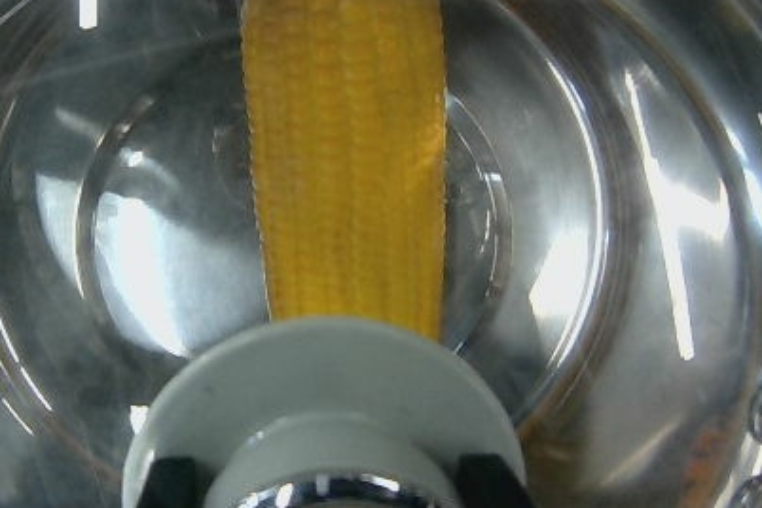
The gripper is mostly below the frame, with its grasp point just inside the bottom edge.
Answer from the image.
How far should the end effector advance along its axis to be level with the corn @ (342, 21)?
4.9 cm
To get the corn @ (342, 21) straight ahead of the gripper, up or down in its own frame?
Up
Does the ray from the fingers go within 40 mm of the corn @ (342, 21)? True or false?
False
